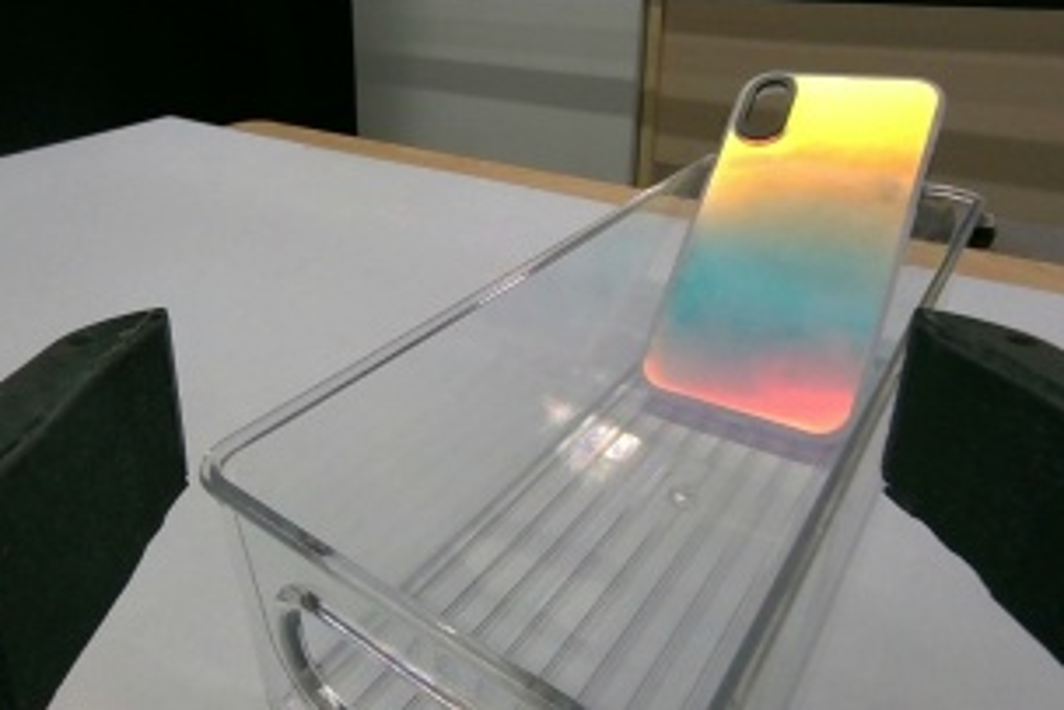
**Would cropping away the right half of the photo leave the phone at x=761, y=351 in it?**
no

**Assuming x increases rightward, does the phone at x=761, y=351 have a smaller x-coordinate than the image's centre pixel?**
no

